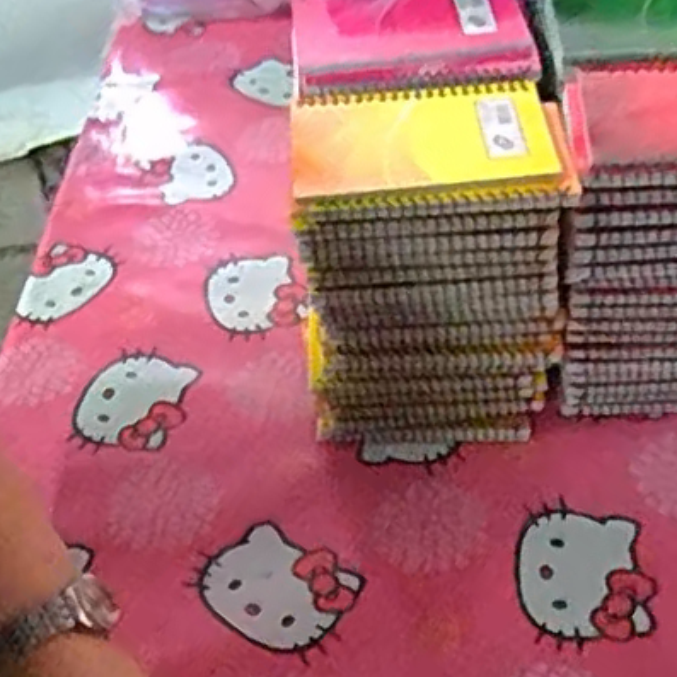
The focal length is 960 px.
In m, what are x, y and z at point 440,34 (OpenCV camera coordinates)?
(0.060, -0.179, 0.578)

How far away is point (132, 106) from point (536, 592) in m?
0.579

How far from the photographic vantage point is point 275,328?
67.1 cm

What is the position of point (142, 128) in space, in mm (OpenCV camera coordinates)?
(-175, -186, 859)

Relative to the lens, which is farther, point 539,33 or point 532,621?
point 539,33

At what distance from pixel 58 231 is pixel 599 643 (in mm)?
506

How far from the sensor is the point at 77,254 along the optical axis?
0.744m

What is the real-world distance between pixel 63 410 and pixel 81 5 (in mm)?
643

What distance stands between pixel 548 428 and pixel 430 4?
26.9 cm

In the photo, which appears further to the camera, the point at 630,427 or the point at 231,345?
the point at 231,345

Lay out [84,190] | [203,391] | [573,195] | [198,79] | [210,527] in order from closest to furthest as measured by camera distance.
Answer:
[573,195] → [210,527] → [203,391] → [84,190] → [198,79]

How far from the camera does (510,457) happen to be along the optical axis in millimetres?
589

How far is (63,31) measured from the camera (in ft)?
3.687

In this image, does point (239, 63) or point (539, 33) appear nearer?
point (539, 33)

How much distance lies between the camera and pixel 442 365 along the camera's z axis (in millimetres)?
562

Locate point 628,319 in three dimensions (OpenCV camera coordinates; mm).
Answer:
(163, -10, 548)

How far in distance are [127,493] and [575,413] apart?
11.19 inches

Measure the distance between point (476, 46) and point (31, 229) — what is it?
935mm

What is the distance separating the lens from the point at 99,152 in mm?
831

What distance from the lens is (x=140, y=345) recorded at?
2.208 feet

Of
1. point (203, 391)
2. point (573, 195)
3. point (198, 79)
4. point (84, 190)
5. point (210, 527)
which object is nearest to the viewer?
point (573, 195)

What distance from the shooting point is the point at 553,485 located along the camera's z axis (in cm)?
57.4

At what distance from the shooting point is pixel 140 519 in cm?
57.5
